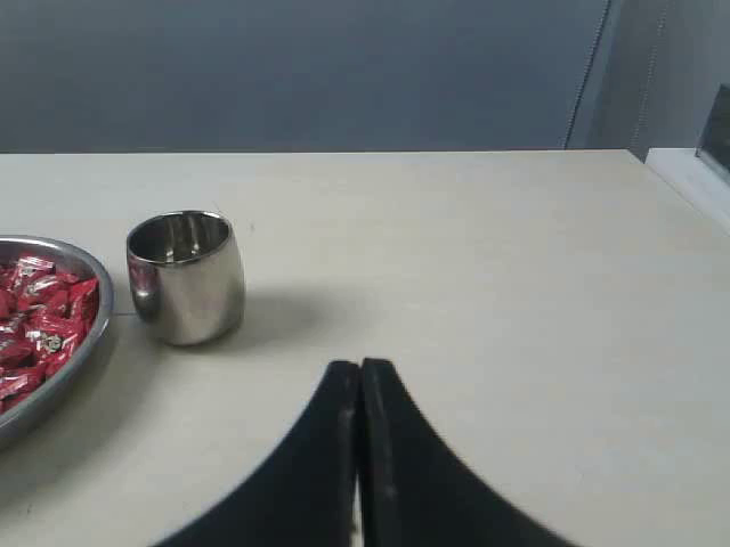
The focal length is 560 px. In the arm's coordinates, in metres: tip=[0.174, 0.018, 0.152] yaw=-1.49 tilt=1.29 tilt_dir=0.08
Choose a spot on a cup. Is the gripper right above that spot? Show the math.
Cup: pixel (186, 279)
Spot straight below the gripper: below the image
Error right in the image: about -0.106 m
Error up in the image: about 0.189 m
Image right, in the arm's axes = (cos(yaw), sin(yaw)) = (cos(-1.49), sin(-1.49)) = (0.081, -0.997)
Image up, in the arm's axes = (-sin(yaw), cos(yaw)) = (0.997, 0.081)
Move = error right * image right + error up * image up = -0.106 * (0.081, -0.997) + 0.189 * (0.997, 0.081) = (0.180, 0.121) m
Goal = tip + move = (0.174, 0.018) + (0.180, 0.121) = (0.354, 0.139) m
Distance to move = sqrt(0.180^2 + 0.121^2) = 0.217 m
Lined up (within 0.02 m)? 0.217 >= 0.02, so no
